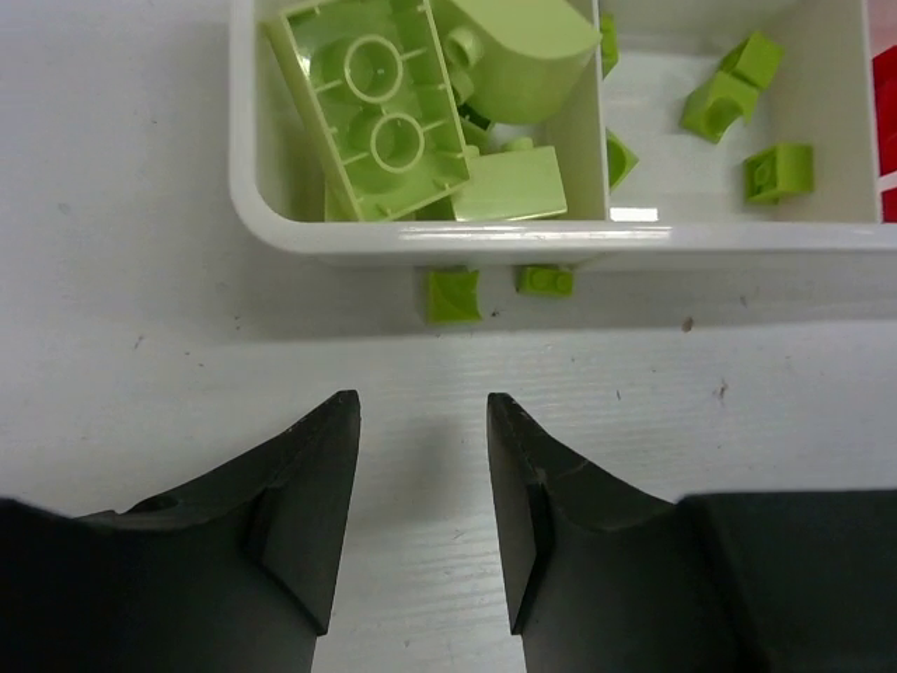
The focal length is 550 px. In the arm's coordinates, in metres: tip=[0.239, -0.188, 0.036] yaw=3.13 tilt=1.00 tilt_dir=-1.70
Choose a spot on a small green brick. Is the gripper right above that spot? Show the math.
Small green brick: at (543, 281)
Where the gripper would land: (418, 403)
Offset right in the image: about 0.039 m
Offset up in the image: about 0.038 m
Image right, in the arm's axes = (cos(yaw), sin(yaw)) = (cos(3.13), sin(3.13)) = (-1.000, 0.012)
Image up, in the arm's axes = (-sin(yaw), cos(yaw)) = (-0.012, -1.000)
Move = offset right * image right + offset up * image up = 0.039 * (-1.000, 0.012) + 0.038 * (-0.012, -1.000) = (-0.039, -0.038) m
New position = tip + move = (0.239, -0.188) + (-0.039, -0.038) = (0.200, -0.226) m
Distance to move = sqrt((-0.039)^2 + (-0.038)^2) = 0.054 m
Lined up (within 0.02 m)? 0.054 >= 0.02, so no
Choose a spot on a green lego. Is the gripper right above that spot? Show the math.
Green lego: at (779, 171)
Where the gripper would land: (418, 403)
Offset right in the image: about 0.118 m
Offset up in the image: about 0.074 m
Image right, in the arm's axes = (cos(yaw), sin(yaw)) = (cos(3.13), sin(3.13)) = (-1.000, 0.012)
Image up, in the arm's axes = (-sin(yaw), cos(yaw)) = (-0.012, -1.000)
Move = offset right * image right + offset up * image up = 0.118 * (-1.000, 0.012) + 0.074 * (-0.012, -1.000) = (-0.119, -0.073) m
New position = tip + move = (0.239, -0.188) + (-0.119, -0.073) = (0.120, -0.261) m
Distance to move = sqrt((-0.119)^2 + (-0.073)^2) = 0.140 m
Lined up (within 0.02 m)? 0.140 >= 0.02, so no
